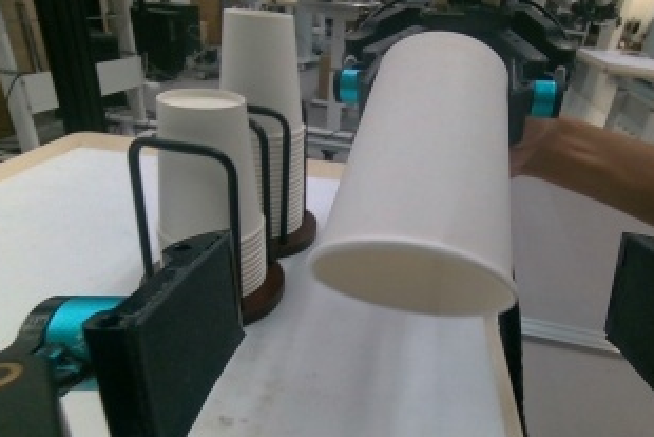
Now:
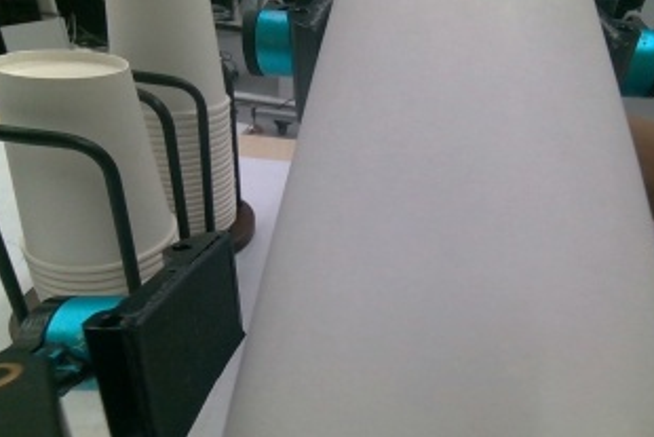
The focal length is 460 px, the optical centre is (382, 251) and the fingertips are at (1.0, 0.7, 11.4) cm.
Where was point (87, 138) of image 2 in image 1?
[219, 149]
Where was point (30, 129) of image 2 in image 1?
[181, 143]
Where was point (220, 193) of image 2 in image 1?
[293, 200]
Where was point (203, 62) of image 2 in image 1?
[289, 97]
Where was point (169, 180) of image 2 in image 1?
[262, 188]
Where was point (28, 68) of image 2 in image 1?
[182, 101]
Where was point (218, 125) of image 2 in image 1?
[296, 146]
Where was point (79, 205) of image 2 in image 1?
[205, 199]
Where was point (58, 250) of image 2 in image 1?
[185, 231]
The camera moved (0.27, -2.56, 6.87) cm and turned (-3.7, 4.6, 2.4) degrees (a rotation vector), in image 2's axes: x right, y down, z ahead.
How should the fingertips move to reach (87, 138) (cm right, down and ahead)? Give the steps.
In image 1: (219, 149)
Lens distortion: small
With the camera's turn undone = (219, 149) rotated by (3.7, -4.6, -2.4) degrees = (168, 121)
Parallax in x = 168 - 87 = 81 px
Pixels from centre = 168 - 382 = -214 px
Depth = (focal length × move right - pixels from centre × move ahead) / parallax = (460 × 0.27 - (-214) × 6.87) / 81 = (124.2 - (-1470.18)) / 81 = 1594.38 / 81 = 19.7 cm
Right of the camera ≈ -12.8 cm
Down from the camera ≈ -4.9 cm
Offset = (right, down, depth) - fingertips = (-12.8, -4.9, 19.7) - (1.0, 0.7, 11.4) = (-13.8, -5.6, 8.3) cm
If I closed now, would that point be between the fingertips? no
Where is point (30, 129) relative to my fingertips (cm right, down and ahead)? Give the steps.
In image 1: (181, 143)
Lens distortion: small
With the camera's turn undone = (181, 143) rotated by (3.7, -4.6, -2.4) degrees = (126, 116)
Parallax in x = 126 - 30 = 96 px
Pixels from centre = 126 - 382 = -256 px
Depth = (focal length × move right - pixels from centre × move ahead) / parallax = (460 × 0.27 - (-256) × 6.87) / 96 = (124.2 - (-1758.72)) / 96 = 1882.92 / 96 = 19.6 cm
Right of the camera ≈ -15.2 cm
Down from the camera ≈ -5.2 cm
Offset = (right, down, depth) - fingertips = (-15.2, -5.2, 19.6) - (1.0, 0.7, 11.4) = (-16.2, -5.9, 8.2) cm
If I closed now, would that point be between the fingertips? no
